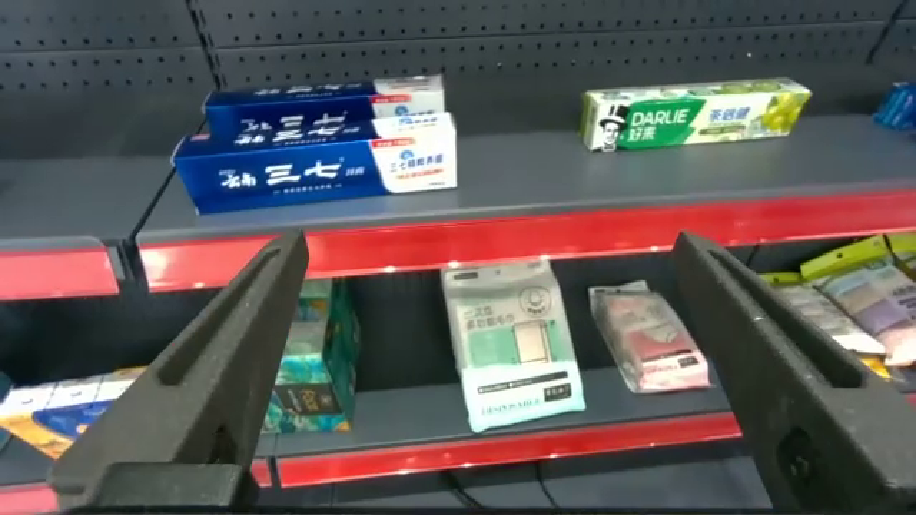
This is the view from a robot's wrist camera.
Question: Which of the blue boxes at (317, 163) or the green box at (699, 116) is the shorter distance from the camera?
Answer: The blue boxes sits closer.

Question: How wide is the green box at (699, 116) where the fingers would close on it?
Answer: Approximately 6.1 cm.

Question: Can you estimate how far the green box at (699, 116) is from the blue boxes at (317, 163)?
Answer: 36.8 cm or so.

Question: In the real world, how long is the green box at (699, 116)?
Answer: It comes to about 22.7 cm.

